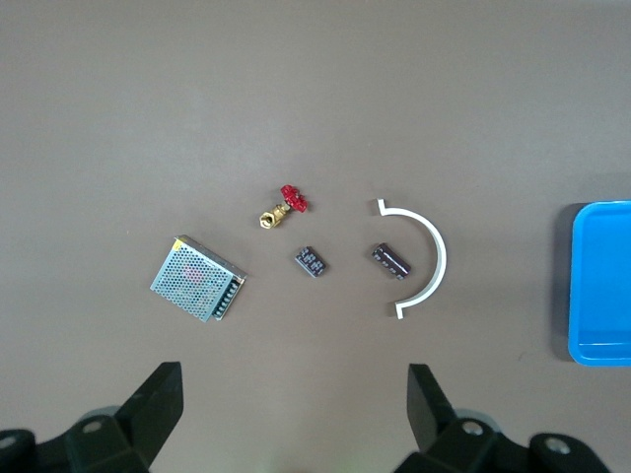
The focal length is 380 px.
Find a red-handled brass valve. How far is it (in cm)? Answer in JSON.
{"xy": [270, 219], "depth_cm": 62.3}
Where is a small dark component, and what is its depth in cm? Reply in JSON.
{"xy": [385, 255], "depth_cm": 61.0}
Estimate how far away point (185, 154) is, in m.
0.634
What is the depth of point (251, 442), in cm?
69.7
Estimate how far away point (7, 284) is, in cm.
68.5
